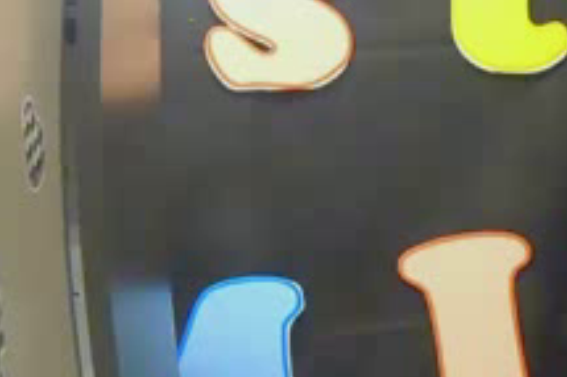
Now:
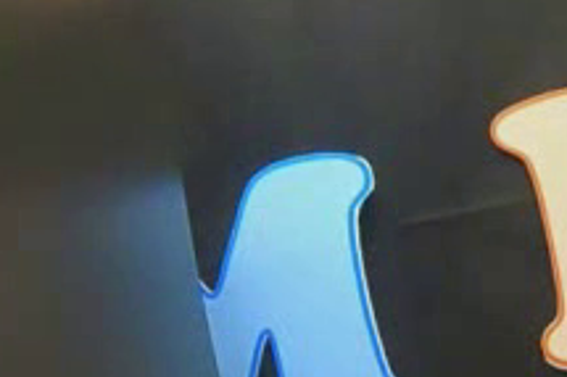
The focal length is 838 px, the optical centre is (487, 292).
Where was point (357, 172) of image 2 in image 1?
[290, 294]
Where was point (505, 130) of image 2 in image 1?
[409, 266]
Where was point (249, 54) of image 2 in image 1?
[210, 184]
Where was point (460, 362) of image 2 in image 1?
out of view
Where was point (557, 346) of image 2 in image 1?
out of view
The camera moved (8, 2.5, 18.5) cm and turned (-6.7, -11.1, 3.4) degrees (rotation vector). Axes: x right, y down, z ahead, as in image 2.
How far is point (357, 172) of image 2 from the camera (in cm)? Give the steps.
Match in image 1: (290, 294)
Lens distortion: too large to triangulate
Depth by eye ≈ 78.2 cm
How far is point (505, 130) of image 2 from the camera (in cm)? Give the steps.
Match in image 1: (409, 266)
Lens distortion: too large to triangulate
Depth by eye ≈ 81.5 cm
